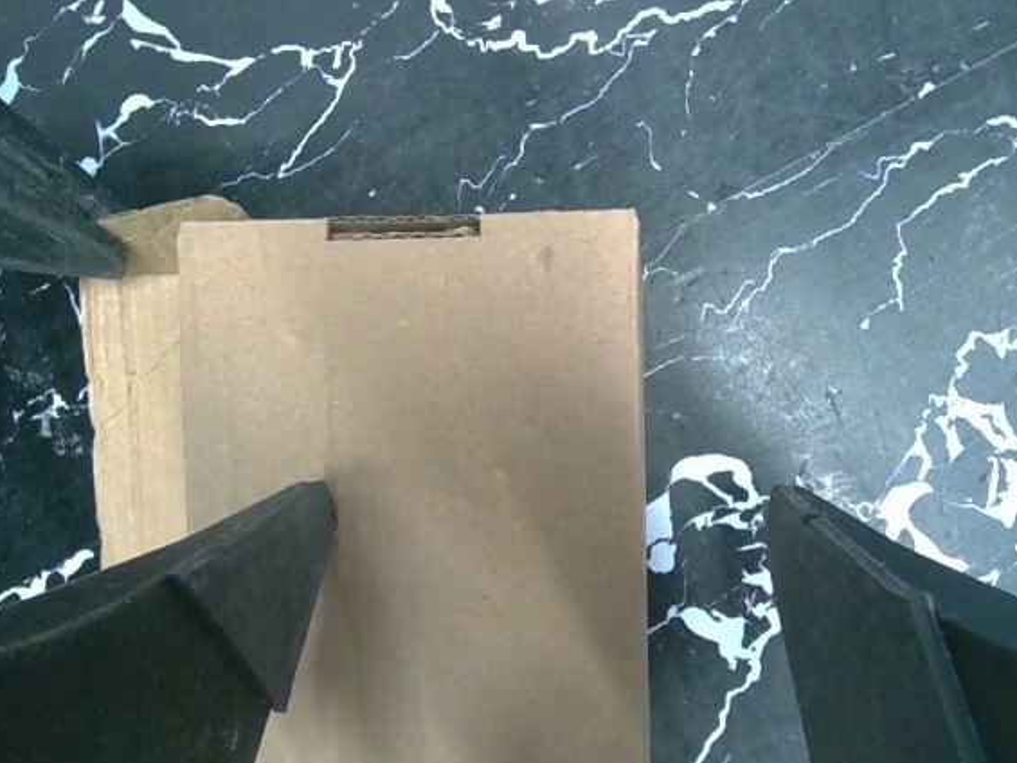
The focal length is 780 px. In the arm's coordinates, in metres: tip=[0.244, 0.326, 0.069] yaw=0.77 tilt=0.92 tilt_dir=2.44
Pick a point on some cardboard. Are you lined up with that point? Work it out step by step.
Cardboard: pixel (411, 348)
Going straight down, the gripper lands at: (543, 501)
Gap right in the picture ≈ -0.024 m
Gap up in the picture ≈ 0.029 m
Picture right, in the arm's axes = (cos(yaw), sin(yaw)) = (cos(0.77), sin(0.77)) = (0.718, 0.696)
Picture up, in the arm's axes = (-sin(yaw), cos(yaw)) = (-0.696, 0.718)
Move = gap right × picture right + gap up × picture up = -0.024 × (0.718, 0.696) + 0.029 × (-0.696, 0.718) = (-0.037, 0.004) m
New position = tip + move = (0.244, 0.326) + (-0.037, 0.004) = (0.207, 0.330) m
Distance to move = √((-0.037)² + 0.004²) = 0.037 m
Lined up (within 0.02 m)? 0.037 ≥ 0.02, so no
